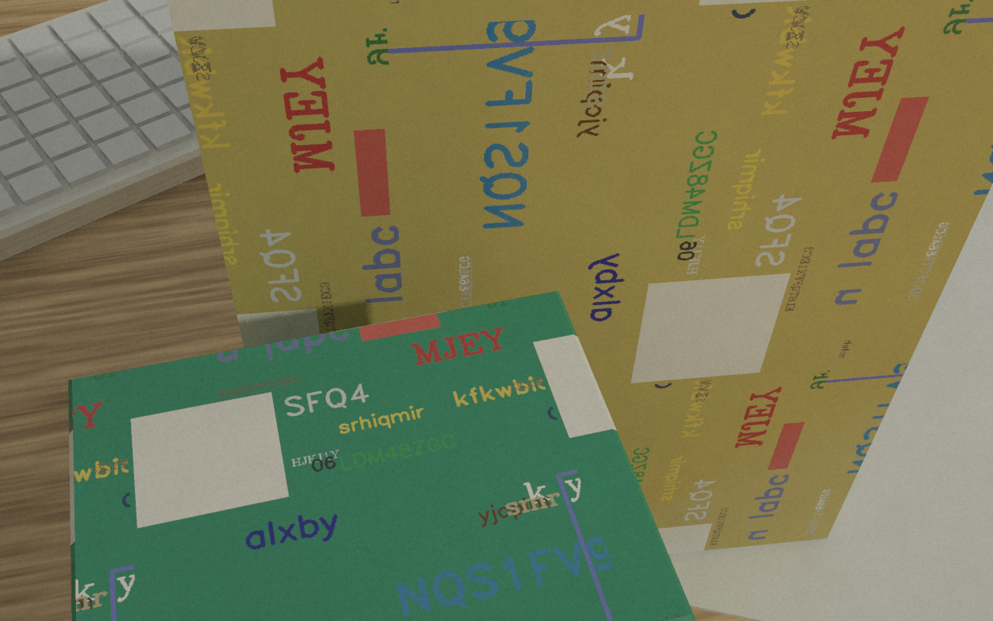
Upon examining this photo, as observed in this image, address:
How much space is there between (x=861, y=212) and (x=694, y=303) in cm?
4.3

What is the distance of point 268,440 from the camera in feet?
0.579

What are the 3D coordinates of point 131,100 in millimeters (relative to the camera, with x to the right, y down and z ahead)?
(-158, -91, 482)

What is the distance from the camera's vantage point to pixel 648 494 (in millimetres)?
327

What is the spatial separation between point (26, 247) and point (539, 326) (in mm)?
314

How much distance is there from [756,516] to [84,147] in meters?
0.308

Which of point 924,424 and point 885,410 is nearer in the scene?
point 885,410

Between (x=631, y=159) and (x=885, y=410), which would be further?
(x=885, y=410)

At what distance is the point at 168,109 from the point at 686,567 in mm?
291

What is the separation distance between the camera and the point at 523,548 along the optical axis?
0.165 metres

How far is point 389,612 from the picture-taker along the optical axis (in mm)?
157

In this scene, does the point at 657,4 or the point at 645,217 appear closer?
the point at 657,4

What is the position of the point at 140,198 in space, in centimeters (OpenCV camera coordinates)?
(-14.8, -4.6, 46.0)

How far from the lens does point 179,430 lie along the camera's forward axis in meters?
0.177

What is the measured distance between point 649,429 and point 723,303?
51 mm

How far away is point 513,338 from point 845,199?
0.317 ft

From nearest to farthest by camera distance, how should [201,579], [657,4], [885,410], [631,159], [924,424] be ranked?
[201,579]
[657,4]
[631,159]
[885,410]
[924,424]

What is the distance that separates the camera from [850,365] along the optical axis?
0.292m

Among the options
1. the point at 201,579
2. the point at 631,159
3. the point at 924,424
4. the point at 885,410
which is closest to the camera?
the point at 201,579

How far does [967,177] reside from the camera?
0.806 ft

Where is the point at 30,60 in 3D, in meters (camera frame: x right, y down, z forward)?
(-0.210, -0.112, 0.500)

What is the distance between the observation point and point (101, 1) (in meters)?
0.564

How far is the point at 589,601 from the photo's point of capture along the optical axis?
159mm
